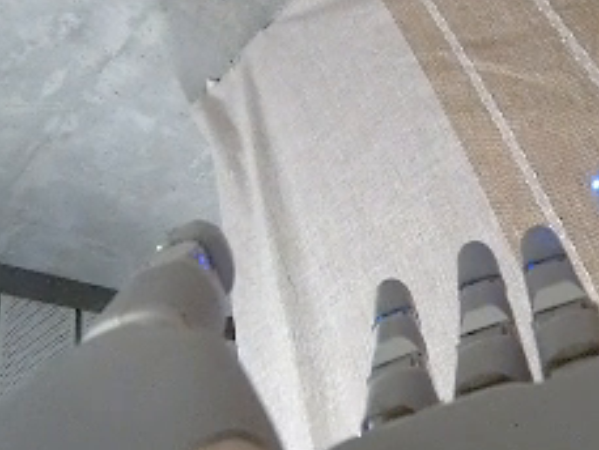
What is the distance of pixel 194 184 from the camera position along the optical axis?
4.681 ft

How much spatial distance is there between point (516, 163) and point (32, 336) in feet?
4.248

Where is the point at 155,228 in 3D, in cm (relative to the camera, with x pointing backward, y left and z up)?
(-152.0, 35.0, -1.1)

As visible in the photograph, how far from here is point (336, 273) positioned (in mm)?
777

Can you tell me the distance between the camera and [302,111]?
937 millimetres

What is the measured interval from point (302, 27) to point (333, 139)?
0.839ft

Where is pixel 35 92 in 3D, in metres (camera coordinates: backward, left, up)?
(-1.187, 0.493, 0.230)

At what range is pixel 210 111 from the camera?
45.73 inches

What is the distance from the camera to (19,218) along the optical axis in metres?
1.435

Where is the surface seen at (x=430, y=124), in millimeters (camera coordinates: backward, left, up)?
(-726, -170, 117)

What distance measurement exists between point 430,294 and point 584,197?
0.196 metres

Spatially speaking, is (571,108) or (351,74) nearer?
(571,108)

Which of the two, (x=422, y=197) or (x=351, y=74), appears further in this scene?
(x=351, y=74)

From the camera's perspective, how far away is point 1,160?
1298 mm

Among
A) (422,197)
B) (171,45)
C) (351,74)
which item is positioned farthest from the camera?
(171,45)

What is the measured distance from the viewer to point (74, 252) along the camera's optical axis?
154.9cm

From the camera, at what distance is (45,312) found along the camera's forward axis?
5.112ft

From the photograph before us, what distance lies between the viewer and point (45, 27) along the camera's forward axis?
3.584 feet

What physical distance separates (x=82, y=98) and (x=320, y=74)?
0.534 m

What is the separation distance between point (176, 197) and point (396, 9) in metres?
0.780

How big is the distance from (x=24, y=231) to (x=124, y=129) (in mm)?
386

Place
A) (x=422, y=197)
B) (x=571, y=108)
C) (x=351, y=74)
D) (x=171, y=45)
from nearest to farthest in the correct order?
(x=571, y=108), (x=422, y=197), (x=351, y=74), (x=171, y=45)
